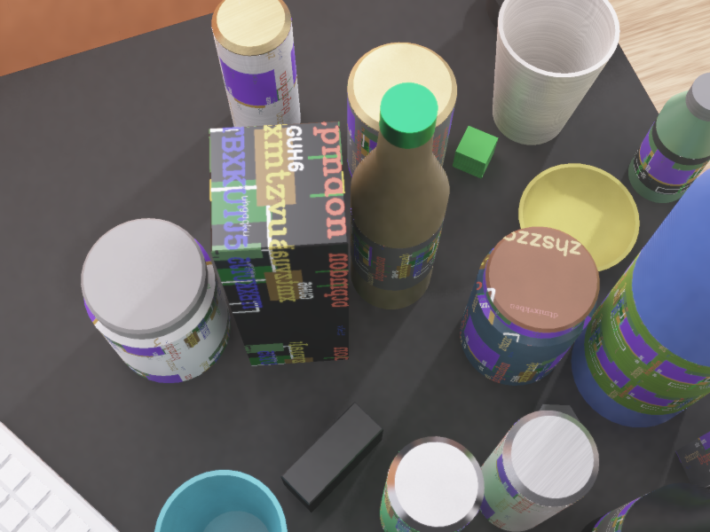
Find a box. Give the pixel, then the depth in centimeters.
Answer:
[282,238], 47.1 centimeters

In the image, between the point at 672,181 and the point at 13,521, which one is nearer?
the point at 13,521

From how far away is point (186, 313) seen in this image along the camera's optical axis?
22.20 inches

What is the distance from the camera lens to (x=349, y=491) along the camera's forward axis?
633 millimetres

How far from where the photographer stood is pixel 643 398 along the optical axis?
1.923 feet

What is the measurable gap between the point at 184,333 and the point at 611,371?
0.27 metres

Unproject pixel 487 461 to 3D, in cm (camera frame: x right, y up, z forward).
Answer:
(8.3, -12.2, 58.2)

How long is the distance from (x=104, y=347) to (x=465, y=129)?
0.32m

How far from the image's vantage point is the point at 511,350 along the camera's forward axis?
58.6cm

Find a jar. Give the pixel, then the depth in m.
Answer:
(528,305), 0.556 m

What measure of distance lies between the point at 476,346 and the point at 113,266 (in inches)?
9.54

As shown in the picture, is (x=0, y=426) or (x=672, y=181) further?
(x=672, y=181)

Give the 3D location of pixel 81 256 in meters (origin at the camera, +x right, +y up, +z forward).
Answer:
(-0.205, 0.007, 0.696)

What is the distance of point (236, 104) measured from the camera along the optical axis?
2.217 ft

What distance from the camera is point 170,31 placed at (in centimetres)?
77.1

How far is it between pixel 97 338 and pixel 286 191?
26.0 cm

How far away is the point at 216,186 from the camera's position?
48.2 cm

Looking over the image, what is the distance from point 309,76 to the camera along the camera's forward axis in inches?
29.74

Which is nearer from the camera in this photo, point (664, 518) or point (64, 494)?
point (664, 518)
